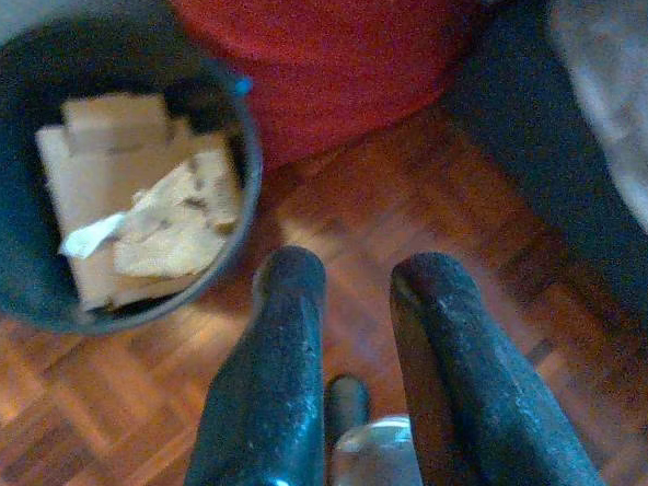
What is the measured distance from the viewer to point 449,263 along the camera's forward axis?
9.2cm

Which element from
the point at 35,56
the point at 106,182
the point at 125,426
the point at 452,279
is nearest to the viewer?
the point at 452,279

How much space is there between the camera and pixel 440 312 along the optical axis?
0.075 meters

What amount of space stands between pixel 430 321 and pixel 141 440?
67.9cm

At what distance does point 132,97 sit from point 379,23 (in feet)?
0.914

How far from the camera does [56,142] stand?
48.8 centimetres

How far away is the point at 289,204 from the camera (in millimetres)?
694

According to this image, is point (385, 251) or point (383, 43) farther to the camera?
point (385, 251)

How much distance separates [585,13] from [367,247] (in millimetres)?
394

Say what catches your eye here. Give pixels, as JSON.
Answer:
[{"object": "dark round bin", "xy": [6, 251]}]

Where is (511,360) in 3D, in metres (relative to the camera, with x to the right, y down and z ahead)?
(0.027, 0.017, 0.064)

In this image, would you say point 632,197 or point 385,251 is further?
point 385,251

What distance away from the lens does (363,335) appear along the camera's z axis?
659mm

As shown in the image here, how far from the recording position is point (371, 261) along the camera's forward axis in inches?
26.76

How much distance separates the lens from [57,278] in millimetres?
488

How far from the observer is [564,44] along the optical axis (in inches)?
17.27

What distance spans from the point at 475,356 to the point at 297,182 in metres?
0.649

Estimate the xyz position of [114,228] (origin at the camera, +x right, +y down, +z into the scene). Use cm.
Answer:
(-23.9, -1.6, 50.1)
